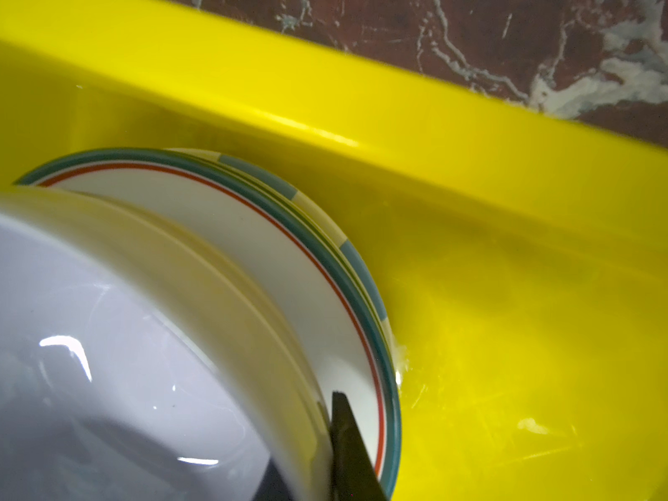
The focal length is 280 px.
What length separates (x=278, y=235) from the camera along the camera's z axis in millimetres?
94

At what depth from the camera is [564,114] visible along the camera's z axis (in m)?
0.125

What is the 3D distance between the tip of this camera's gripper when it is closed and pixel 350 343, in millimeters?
23

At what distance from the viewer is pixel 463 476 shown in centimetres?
16.1

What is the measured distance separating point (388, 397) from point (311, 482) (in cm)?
5.0

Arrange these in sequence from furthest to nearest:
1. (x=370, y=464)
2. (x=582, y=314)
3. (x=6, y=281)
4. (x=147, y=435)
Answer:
1. (x=582, y=314)
2. (x=147, y=435)
3. (x=6, y=281)
4. (x=370, y=464)

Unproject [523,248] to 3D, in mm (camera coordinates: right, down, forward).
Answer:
(84, -1, 132)

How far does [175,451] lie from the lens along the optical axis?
0.116m

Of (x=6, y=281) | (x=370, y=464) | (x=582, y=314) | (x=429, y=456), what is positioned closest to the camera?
(x=370, y=464)

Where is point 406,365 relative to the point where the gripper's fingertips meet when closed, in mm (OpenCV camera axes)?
(44, 7, 55)

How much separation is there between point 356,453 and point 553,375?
12.5cm

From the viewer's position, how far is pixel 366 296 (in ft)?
0.345

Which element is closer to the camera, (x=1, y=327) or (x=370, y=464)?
(x=370, y=464)

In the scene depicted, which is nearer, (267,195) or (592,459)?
(267,195)

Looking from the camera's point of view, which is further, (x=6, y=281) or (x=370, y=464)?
(x=6, y=281)

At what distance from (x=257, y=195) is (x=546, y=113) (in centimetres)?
12.6

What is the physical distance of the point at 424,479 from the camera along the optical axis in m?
0.164

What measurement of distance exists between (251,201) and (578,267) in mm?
142

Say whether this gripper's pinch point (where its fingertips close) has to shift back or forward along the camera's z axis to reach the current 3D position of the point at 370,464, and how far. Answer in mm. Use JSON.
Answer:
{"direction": "back", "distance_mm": 29}

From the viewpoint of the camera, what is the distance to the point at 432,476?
0.163m

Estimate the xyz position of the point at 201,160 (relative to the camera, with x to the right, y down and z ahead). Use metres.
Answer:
(-0.046, -0.029, 0.094)

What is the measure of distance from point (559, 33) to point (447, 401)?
0.163m

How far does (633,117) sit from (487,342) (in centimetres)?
10.7

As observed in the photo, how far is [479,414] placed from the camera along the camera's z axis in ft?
0.499

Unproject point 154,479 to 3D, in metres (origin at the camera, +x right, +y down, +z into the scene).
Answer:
(-0.077, 0.092, 0.118)

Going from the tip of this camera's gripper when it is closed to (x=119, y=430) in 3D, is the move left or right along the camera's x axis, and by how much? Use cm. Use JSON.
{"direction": "left", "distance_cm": 8.3}

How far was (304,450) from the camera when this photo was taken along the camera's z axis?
64 millimetres
